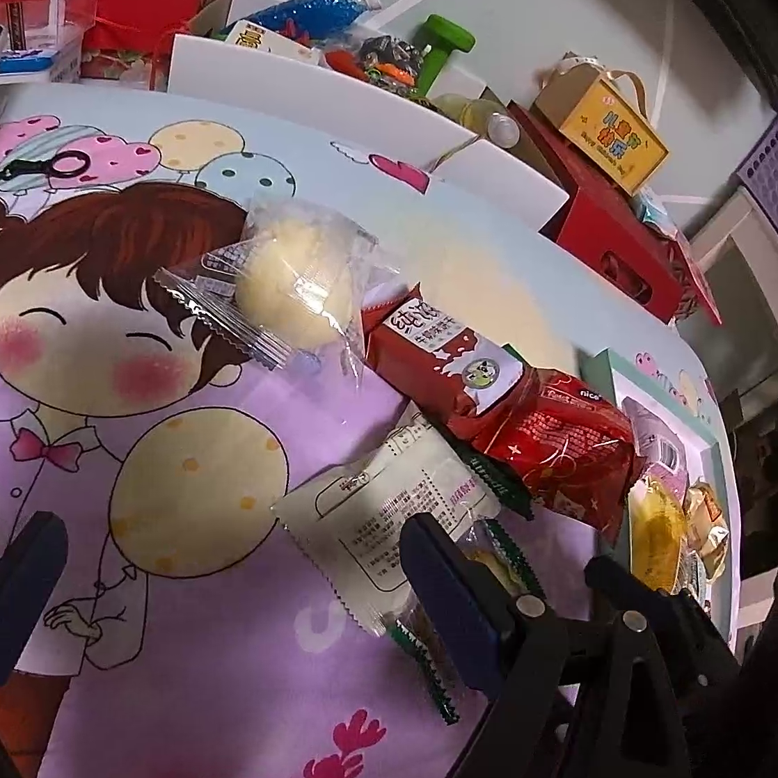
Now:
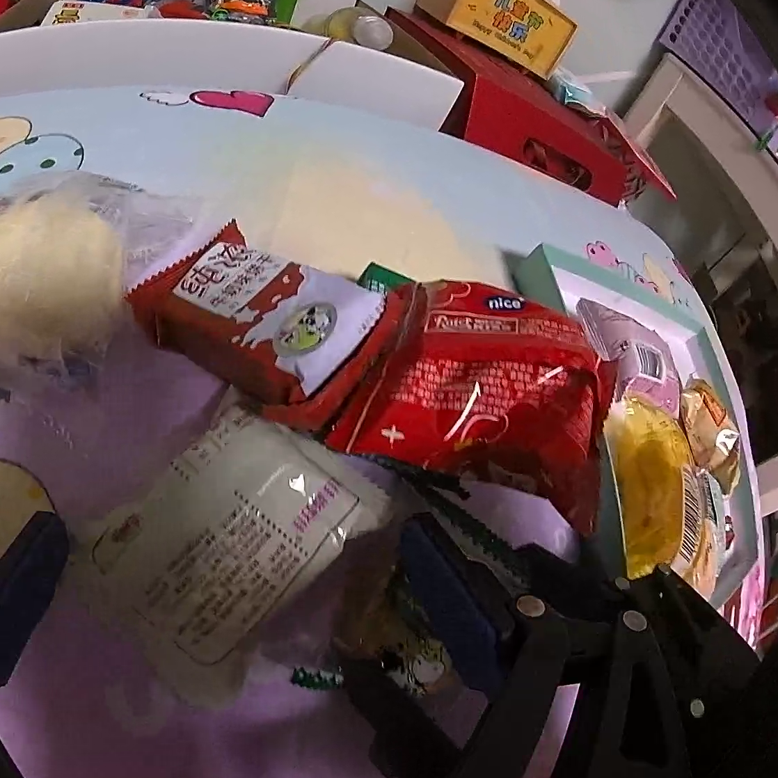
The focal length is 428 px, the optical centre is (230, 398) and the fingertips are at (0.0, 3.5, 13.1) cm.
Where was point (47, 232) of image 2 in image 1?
[331, 256]
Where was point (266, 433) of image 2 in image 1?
[440, 435]
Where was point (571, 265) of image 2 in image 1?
[625, 370]
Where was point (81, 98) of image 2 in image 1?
[279, 128]
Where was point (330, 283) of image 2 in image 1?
[494, 348]
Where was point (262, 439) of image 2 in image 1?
[437, 439]
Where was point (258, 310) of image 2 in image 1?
[449, 353]
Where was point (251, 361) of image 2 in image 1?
[446, 384]
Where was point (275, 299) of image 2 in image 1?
[460, 349]
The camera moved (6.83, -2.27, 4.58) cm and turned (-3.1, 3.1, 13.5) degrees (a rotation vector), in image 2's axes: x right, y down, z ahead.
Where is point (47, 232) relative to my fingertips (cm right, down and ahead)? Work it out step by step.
In image 1: (331, 256)
Lens distortion: too large to triangulate
Depth ≈ 11.4 cm
Right of the camera ≈ -5.5 cm
Down from the camera ≈ -5.0 cm
Offset = (right, down, depth) − fingertips = (-5.5, -5.0, 11.4) − (0.0, 3.5, 13.1) = (-5.5, -8.5, -1.7) cm
Between the fingers? no
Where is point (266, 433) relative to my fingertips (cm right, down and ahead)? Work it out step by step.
In image 1: (440, 435)
Lens distortion: too large to triangulate
Depth ≈ 12.0 cm
Right of the camera = (x − centre x) × depth / focal length = (266 − 230) × 12.0 / 428 = 1.0 cm
Down from the camera = (y − centre y) × depth / focal length = (433 − 398) × 12.0 / 428 = 1.0 cm
Offset = (right, down, depth) − fingertips = (1.0, 1.0, 12.0) − (0.0, 3.5, 13.1) = (1.0, -2.5, -1.1) cm
Between the fingers? no
